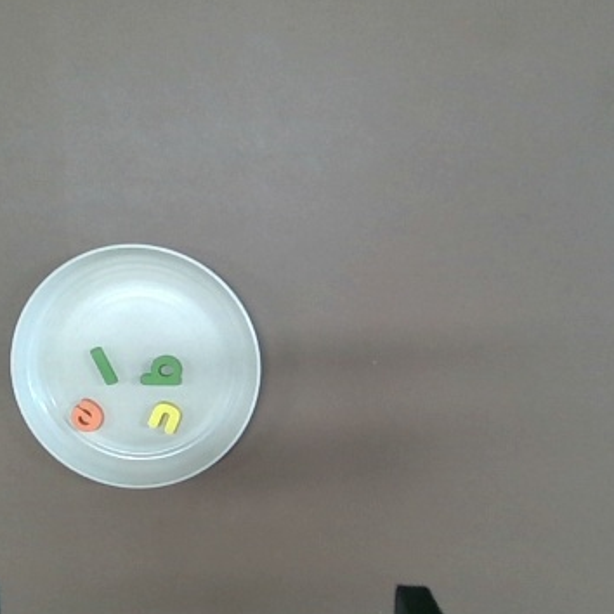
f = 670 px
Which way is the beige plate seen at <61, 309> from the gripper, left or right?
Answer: Left
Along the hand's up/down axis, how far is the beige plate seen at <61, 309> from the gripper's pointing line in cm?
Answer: Up: 5.2 centimetres
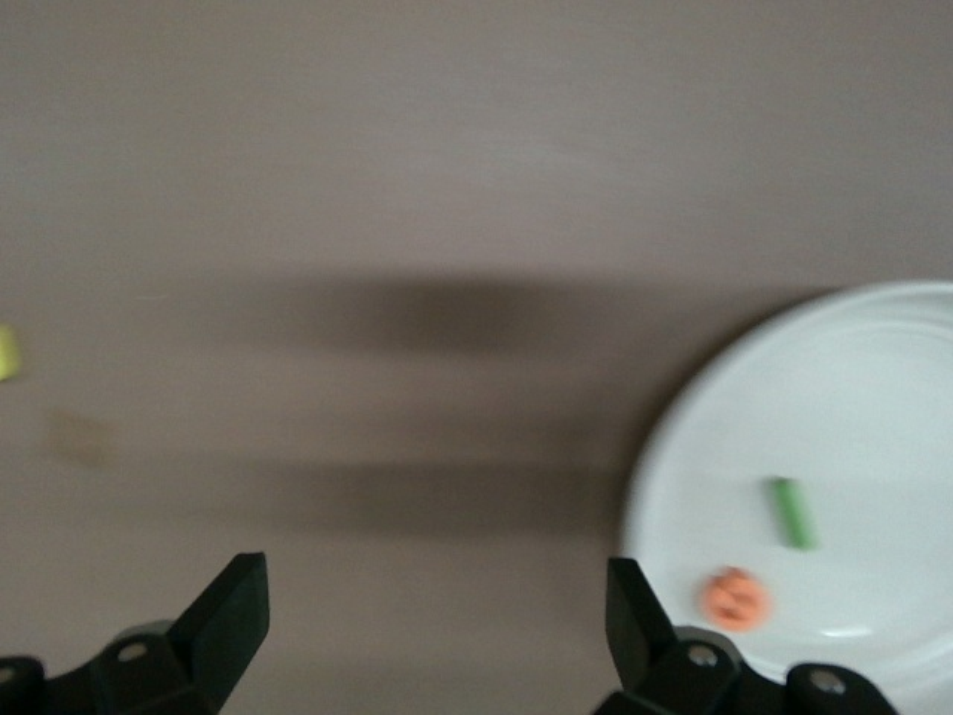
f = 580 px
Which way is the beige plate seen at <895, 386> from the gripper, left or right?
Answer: Right
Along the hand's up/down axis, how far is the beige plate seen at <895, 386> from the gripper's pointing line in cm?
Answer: Up: 4.2 centimetres
